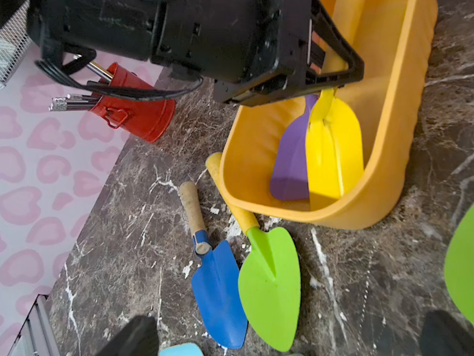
If you counted objects on each side of the photo's vertical midline, which side's count, right or left, would leave out the yellow shovel seen at (333, 135)?
A: left
B: right
A: left

Which way, left or right, should the yellow shovel seen at (333, 135) be pushed, as seen from the camera, to bring it to the middle of the picture?
A: left
B: right
A: left

